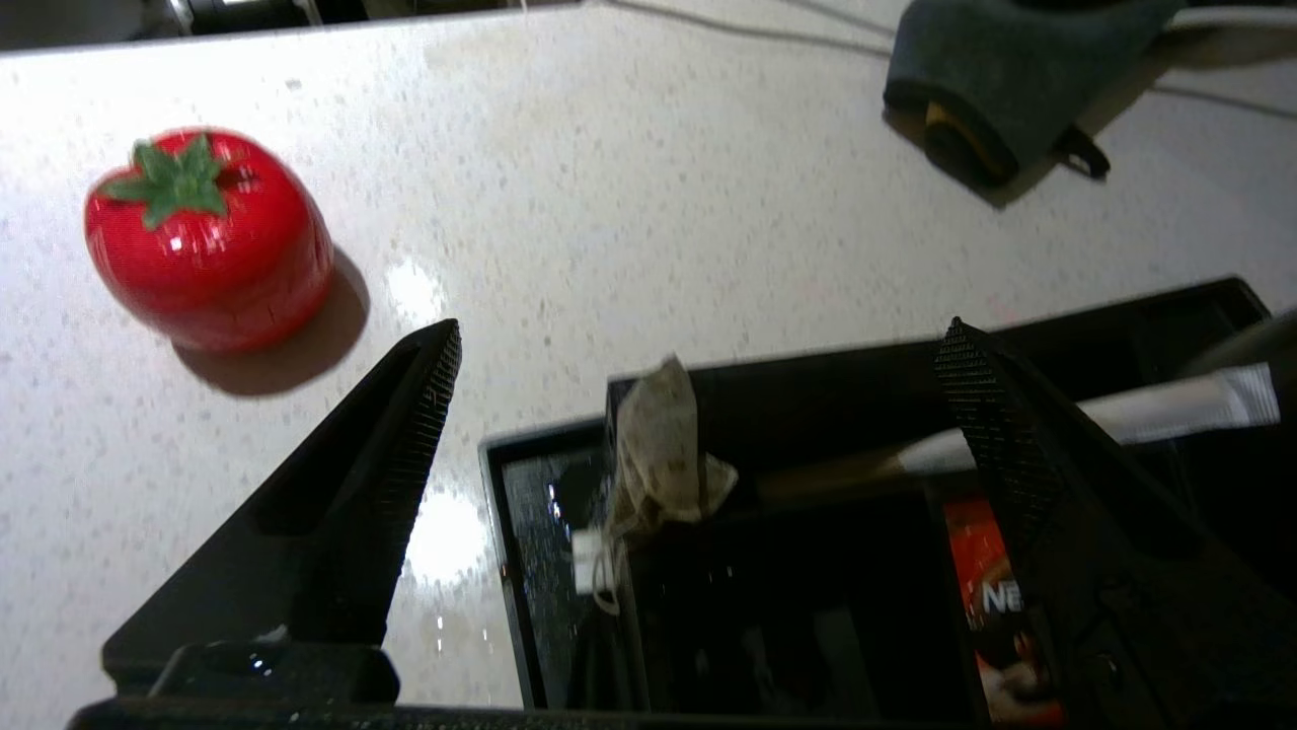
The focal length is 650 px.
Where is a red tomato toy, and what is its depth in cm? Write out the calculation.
Location: (209, 244)
Edges: (137, 316), (285, 168)
Apparent size = √((285 - 137)² + (316 - 168)²) = 209 px
True size ≈ 7.1 cm
Distance = focal length · true size / apparent size = 650 · 7.1 / 209 = 22.1 cm
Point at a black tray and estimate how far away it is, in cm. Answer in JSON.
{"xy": [808, 409], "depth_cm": 18.7}
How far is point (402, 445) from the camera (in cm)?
9.1
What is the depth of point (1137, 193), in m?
0.353
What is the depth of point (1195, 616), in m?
0.065
